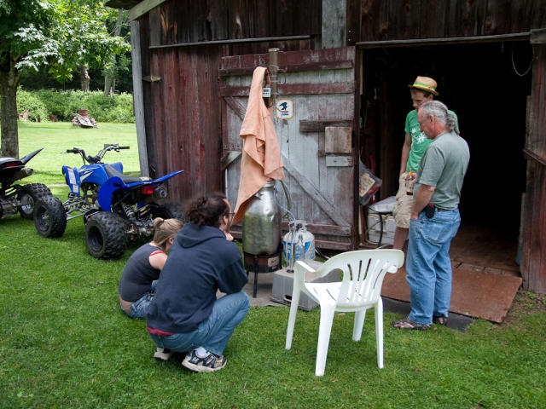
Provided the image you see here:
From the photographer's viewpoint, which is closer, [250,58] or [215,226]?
[215,226]

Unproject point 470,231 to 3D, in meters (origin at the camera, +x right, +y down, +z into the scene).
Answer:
(2.53, 0.34, 6.84)

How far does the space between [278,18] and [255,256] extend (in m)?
2.79

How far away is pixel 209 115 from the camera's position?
6.61 meters

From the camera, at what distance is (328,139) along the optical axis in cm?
565

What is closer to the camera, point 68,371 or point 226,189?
point 68,371

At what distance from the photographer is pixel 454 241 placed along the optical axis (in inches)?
251

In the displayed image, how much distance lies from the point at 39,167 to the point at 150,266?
10.6 m

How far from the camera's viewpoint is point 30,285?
16.0 feet

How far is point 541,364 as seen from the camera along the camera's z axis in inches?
137

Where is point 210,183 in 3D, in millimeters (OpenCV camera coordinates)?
(-790, -264, 6772)

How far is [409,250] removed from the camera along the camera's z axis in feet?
12.9

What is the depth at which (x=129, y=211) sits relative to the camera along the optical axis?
19.3ft

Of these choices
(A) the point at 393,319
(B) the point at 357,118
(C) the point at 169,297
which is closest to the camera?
(C) the point at 169,297

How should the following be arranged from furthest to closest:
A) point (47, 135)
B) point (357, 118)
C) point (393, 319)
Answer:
point (47, 135) > point (357, 118) > point (393, 319)

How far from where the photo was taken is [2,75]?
10.8 metres

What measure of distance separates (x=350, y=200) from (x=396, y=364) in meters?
2.50

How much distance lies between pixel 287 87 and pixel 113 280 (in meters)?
2.67

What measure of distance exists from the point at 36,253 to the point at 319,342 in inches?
152

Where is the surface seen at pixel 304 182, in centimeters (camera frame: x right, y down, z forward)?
(34, -24, 588)

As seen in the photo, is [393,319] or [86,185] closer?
[393,319]

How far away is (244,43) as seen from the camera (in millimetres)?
6130

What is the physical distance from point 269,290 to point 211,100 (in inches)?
109
